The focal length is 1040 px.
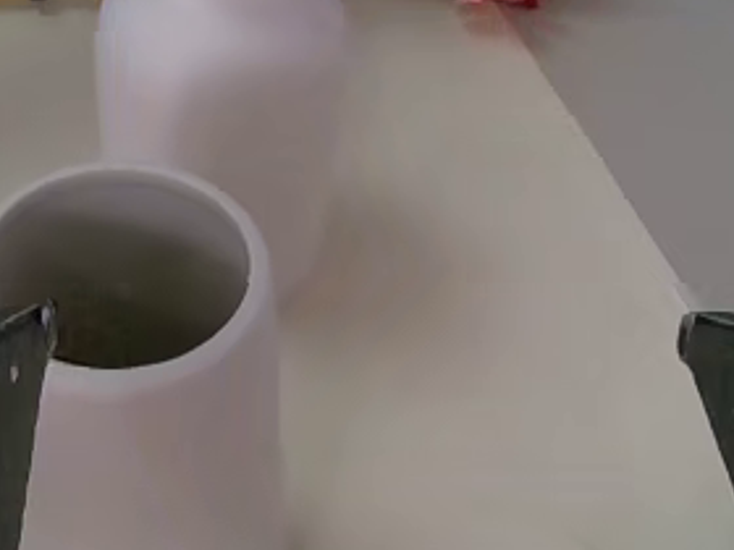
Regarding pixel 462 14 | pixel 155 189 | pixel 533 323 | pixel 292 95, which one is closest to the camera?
pixel 155 189

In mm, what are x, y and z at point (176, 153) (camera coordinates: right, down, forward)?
(-56, -36, 303)

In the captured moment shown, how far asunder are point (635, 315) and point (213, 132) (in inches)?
7.29

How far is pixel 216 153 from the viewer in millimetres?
300

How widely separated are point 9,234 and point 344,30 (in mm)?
147

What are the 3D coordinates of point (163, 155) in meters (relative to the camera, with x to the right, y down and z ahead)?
(-0.060, -0.036, 0.306)

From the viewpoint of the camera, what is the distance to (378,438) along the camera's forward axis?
0.338m

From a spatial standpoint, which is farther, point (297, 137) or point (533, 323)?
point (533, 323)

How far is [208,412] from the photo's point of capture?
184mm

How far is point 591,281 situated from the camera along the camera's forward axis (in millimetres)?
405

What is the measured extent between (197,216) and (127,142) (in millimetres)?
115

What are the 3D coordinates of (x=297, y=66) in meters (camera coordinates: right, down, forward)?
(-0.020, -0.059, 0.292)

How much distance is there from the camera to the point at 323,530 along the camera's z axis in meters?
0.311

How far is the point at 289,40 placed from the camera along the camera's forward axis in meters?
0.287

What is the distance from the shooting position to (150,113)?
11.75 inches

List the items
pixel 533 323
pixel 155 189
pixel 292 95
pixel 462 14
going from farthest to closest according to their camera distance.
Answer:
pixel 462 14 → pixel 533 323 → pixel 292 95 → pixel 155 189

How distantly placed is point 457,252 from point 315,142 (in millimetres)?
104

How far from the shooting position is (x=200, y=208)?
0.693ft

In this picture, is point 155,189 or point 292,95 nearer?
point 155,189

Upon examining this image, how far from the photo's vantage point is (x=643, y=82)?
501 millimetres

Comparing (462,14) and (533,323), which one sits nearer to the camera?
(533,323)

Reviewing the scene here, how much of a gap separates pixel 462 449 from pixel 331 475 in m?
0.045

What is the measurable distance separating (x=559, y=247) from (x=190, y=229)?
9.02 inches
